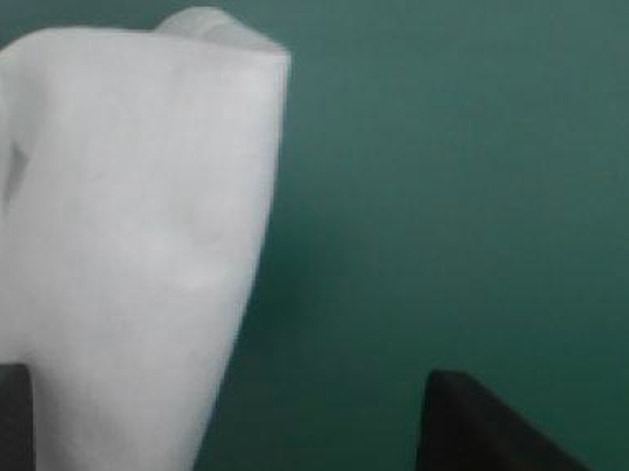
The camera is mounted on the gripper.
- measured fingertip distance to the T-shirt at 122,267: 1.2 in
